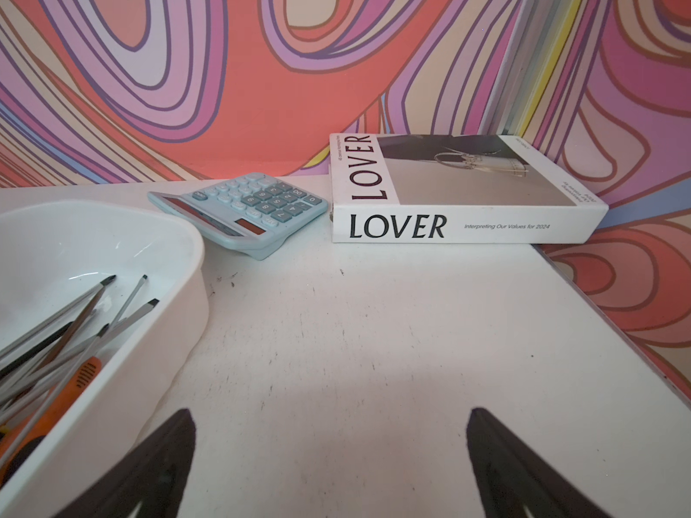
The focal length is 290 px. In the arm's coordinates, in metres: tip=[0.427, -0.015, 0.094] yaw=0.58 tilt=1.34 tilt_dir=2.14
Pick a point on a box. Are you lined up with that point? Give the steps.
Box: at (418, 187)
Where the gripper would land if lowered straight down: (332, 497)
Gap right in the image ≈ 0.081 m
Gap up in the image ≈ 0.235 m
Image right, in the arm's axes = (cos(yaw), sin(yaw)) = (cos(0.58), sin(0.58)) = (0.836, 0.548)
Image up, in the arm's axes = (-sin(yaw), cos(yaw)) = (-0.548, 0.836)
Move = gap right × image right + gap up × image up = 0.081 × (0.836, 0.548) + 0.235 × (-0.548, 0.836) = (-0.061, 0.241) m
New position = tip + move = (0.427, -0.015) + (-0.061, 0.241) = (0.366, 0.226) m
Length of the move = √((-0.061)² + 0.241²) = 0.249 m
Lined up (within 0.02 m)? 0.249 ≥ 0.02, so no
